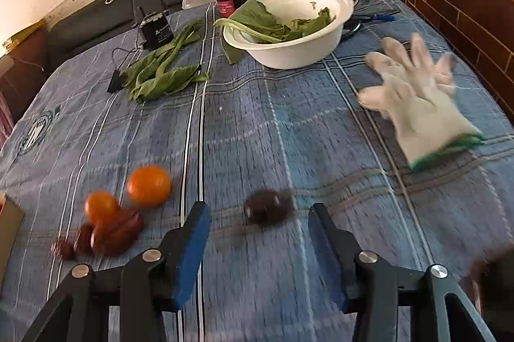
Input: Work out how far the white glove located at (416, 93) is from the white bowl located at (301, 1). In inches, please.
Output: 7.8
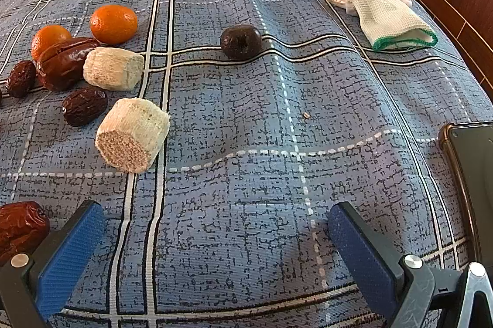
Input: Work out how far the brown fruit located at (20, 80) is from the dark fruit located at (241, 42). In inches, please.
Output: 6.1
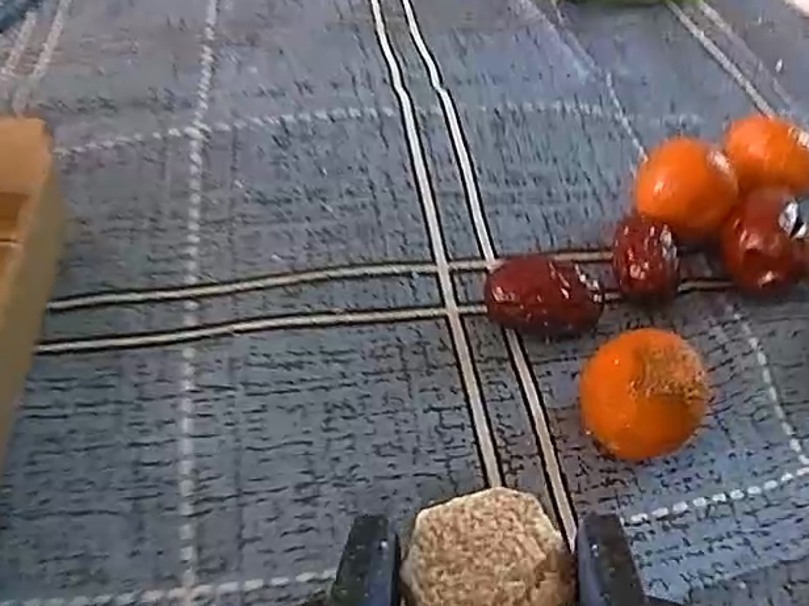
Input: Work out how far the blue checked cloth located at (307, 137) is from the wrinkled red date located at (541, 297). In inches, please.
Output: 4.1
